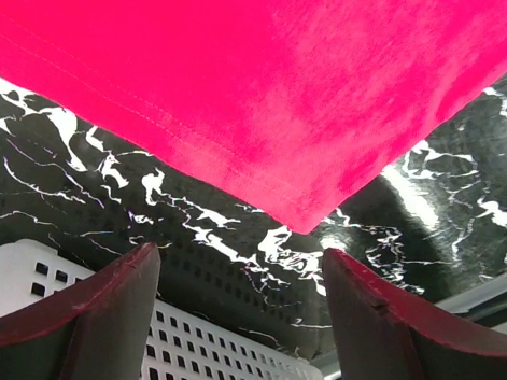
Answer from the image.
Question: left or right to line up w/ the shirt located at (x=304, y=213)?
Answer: right

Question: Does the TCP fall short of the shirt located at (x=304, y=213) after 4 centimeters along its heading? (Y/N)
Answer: Y

